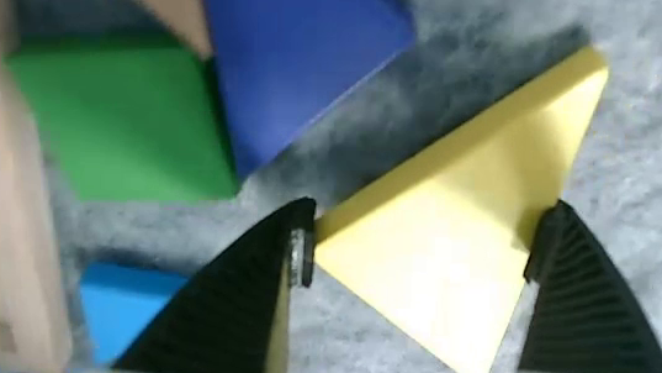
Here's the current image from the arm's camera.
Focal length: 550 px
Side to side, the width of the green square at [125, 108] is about 3.7 centimetres.
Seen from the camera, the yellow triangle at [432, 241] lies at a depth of 11.4 centimetres.
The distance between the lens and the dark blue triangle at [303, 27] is 9.5 centimetres.
